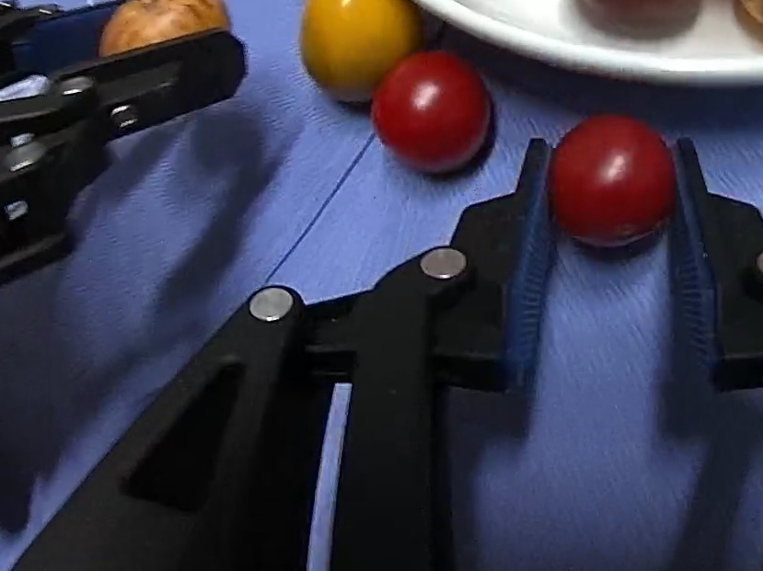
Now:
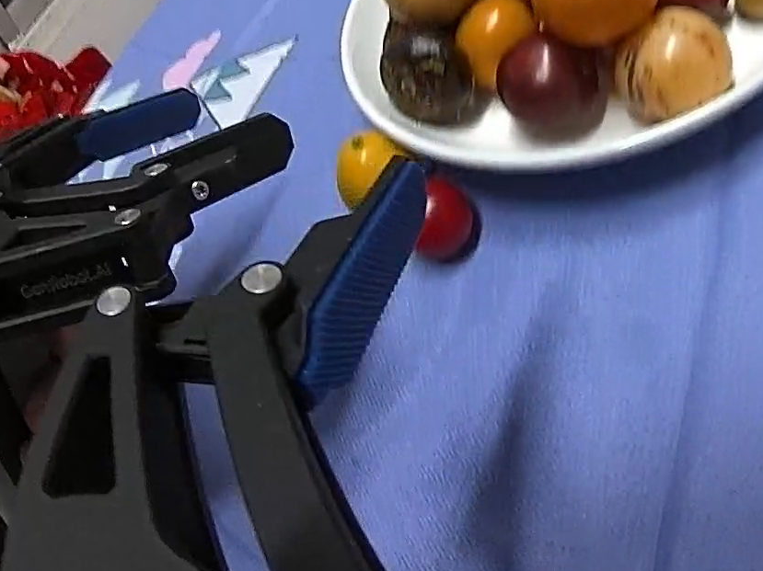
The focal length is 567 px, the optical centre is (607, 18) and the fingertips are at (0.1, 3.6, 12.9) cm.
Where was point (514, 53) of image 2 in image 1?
out of view
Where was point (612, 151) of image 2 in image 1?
[718, 70]
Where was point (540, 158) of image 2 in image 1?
[606, 56]
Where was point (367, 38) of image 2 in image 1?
out of view
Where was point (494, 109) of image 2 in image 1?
out of view
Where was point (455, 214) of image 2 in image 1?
[466, 110]
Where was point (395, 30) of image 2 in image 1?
out of view
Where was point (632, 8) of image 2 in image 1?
out of view
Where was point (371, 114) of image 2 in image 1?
out of view
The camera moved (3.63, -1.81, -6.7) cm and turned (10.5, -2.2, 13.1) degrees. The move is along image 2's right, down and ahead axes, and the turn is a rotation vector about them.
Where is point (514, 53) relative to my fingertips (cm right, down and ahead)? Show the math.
Same point in image 1: out of view, so can't triangulate
Depth: about 21.1 cm
Right of the camera = (x - centre x) * depth / focal length = (514 - 607) * 21.1 / 567 = -3.5 cm
Down from the camera = (y - centre y) * depth / focal length = (53 - 18) * 21.1 / 567 = 1.3 cm
Offset = (right, down, depth) - fingertips = (-3.5, 1.3, 21.1) - (0.1, 3.6, 12.9) = (-3.6, -2.3, 8.2) cm
If I closed now, would that point be between the fingertips? no
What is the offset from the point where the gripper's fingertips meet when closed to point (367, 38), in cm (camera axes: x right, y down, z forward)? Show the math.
Same point in image 1: out of view, so can't triangulate
Depth: about 27.5 cm
Right of the camera: about -12.5 cm
Down from the camera: about 1.0 cm
Offset = (right, down, depth) - fingertips = (-12.5, 1.0, 27.5) - (0.1, 3.6, 12.9) = (-12.6, -2.6, 14.6) cm
If I closed now, would that point be between the fingertips? no
